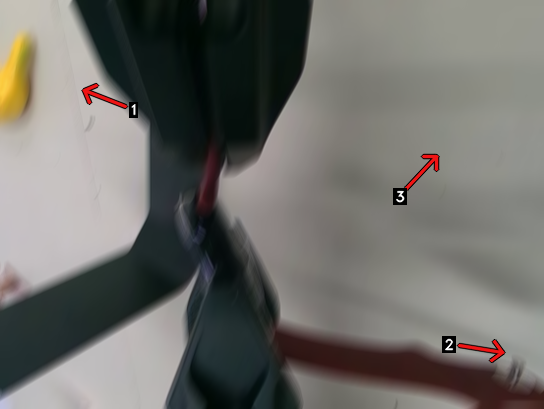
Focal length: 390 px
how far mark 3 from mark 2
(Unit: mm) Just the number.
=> 78
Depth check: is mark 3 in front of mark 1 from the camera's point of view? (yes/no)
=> Yes
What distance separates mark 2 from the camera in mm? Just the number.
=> 144
